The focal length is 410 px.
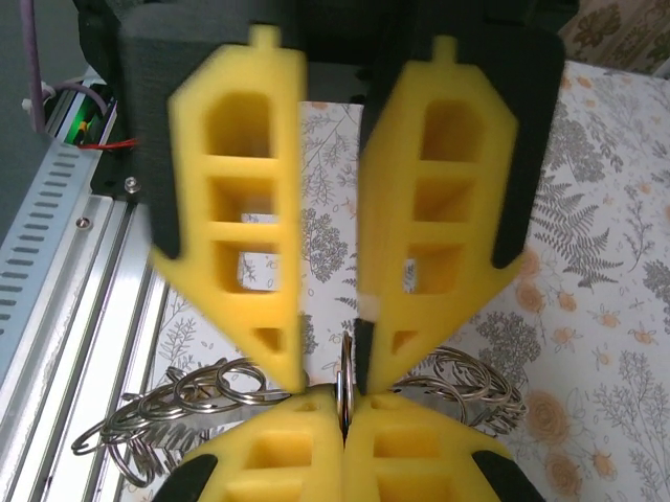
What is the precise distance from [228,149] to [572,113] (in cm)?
59.4

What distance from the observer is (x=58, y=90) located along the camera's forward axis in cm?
39.7

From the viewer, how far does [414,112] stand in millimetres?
68

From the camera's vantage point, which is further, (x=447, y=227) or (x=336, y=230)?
(x=336, y=230)

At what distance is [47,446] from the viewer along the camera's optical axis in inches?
10.23

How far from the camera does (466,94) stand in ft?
0.224

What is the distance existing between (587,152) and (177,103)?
564 mm

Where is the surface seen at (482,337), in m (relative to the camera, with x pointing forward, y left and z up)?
(0.354, -0.125, -0.075)

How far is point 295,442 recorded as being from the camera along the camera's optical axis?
71mm

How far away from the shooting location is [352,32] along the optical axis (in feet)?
0.292

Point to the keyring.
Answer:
[344, 366]

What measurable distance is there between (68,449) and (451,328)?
29.1 cm

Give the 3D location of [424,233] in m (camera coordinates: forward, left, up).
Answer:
(0.074, -0.016, 0.003)

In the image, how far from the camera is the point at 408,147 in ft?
0.227

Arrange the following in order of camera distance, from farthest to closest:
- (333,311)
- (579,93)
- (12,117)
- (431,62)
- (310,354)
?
(579,93) > (12,117) > (333,311) > (310,354) > (431,62)

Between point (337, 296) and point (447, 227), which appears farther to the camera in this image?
point (337, 296)

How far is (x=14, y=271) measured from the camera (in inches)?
12.14

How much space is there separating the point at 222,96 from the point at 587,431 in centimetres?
38.6
